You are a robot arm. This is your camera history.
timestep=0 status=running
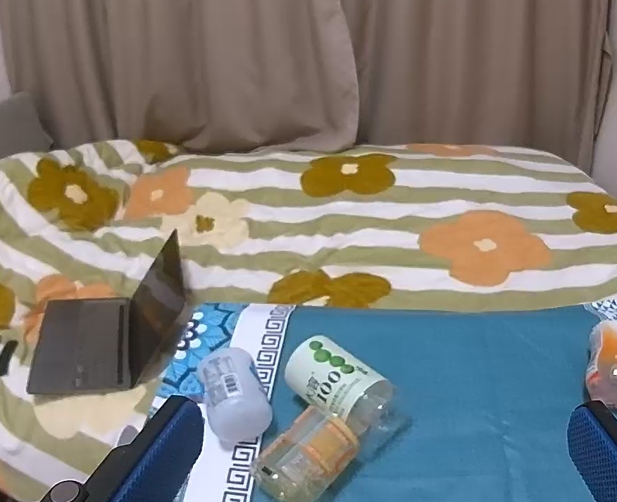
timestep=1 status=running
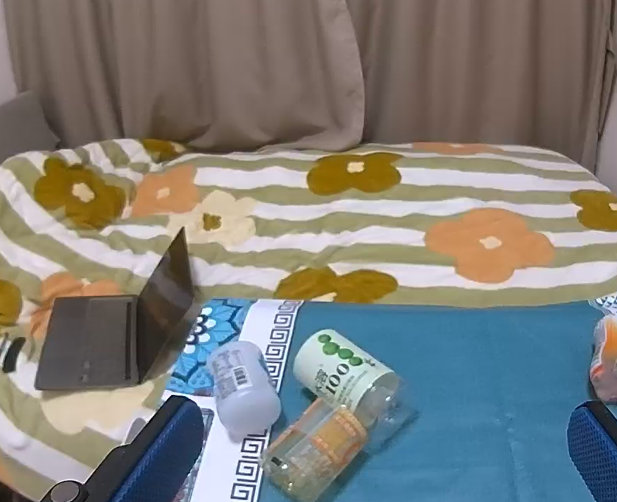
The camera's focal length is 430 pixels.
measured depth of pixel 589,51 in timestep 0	1180 millimeters
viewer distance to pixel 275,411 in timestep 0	415 millimeters
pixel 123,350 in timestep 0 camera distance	785 millimeters
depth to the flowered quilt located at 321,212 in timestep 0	1086 millimeters
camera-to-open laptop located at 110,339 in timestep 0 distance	807 millimeters
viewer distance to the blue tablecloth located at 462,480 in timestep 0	325 millimeters
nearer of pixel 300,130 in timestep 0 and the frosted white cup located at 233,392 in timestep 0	The frosted white cup located at 233,392 in timestep 0
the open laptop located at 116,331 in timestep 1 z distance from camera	833 millimeters
